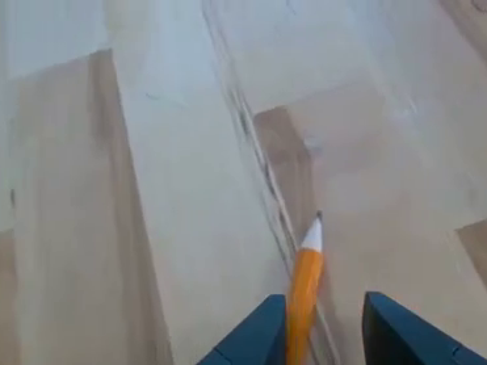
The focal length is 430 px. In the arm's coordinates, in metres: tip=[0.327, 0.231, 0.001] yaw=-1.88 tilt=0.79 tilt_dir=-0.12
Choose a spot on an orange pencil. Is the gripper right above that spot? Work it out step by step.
Orange pencil: at (305, 284)
Spot straight below the gripper: (326, 320)
Gap right in the picture ~ -0.005 m
Gap up in the picture ~ 0.009 m
Picture right, in the arm's axes = (cos(yaw), sin(yaw)) = (cos(-1.88), sin(-1.88)) = (-0.304, -0.953)
Picture up, in the arm's axes = (-sin(yaw), cos(yaw)) = (0.953, -0.304)
Move = gap right * picture right + gap up * picture up = -0.005 * (-0.304, -0.953) + 0.009 * (0.953, -0.304) = (0.010, 0.002) m
Goal = tip + move = (0.327, 0.231) + (0.010, 0.002) = (0.337, 0.233) m
Length of the move = sqrt(0.010**2 + 0.002**2) = 0.010 m
Lined up (within 0.02 m)? 0.010 < 0.02, so yes
